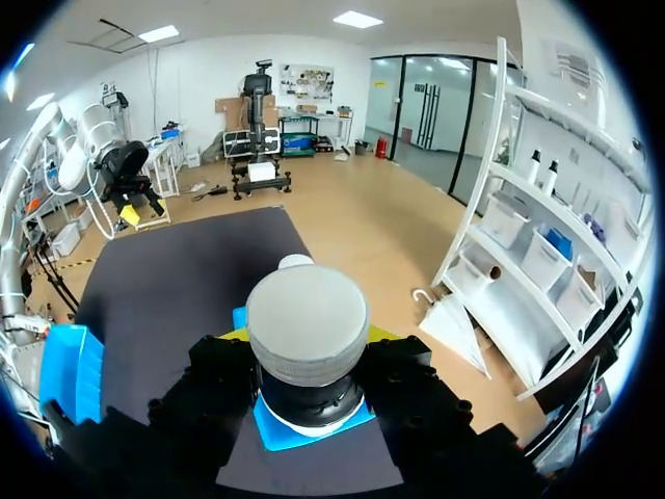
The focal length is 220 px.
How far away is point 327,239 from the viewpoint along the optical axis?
1.931 meters

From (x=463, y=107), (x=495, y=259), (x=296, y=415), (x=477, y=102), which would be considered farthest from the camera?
(x=463, y=107)

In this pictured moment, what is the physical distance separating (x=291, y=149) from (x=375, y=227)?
245.1 cm

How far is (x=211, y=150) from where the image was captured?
3.326 meters

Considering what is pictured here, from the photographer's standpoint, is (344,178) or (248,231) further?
(344,178)

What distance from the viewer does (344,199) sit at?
255.5cm

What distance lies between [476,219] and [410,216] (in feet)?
3.456

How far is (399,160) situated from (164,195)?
158.26 inches

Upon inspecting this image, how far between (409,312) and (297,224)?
1.274 m

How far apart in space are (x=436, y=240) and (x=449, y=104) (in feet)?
7.387

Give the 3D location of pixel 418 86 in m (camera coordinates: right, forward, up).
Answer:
(1.674, 2.776, 2.681)

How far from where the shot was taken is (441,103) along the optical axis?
8.330ft

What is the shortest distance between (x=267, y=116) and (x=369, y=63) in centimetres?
268.7

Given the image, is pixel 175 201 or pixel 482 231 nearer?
pixel 482 231

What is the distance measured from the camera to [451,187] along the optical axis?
2.935 meters

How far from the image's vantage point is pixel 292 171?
10.350 ft

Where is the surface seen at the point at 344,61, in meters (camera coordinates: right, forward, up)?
(0.488, 3.298, 3.670)

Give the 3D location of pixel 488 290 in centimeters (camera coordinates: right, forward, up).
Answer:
(122.6, 122.7, -34.3)

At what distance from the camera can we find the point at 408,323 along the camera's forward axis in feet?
4.181

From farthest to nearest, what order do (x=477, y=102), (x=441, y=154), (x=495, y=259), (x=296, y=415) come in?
1. (x=441, y=154)
2. (x=477, y=102)
3. (x=495, y=259)
4. (x=296, y=415)

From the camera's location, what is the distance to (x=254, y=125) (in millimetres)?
2070

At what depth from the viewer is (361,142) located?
13.445 feet

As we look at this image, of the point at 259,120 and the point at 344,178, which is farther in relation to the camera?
the point at 344,178
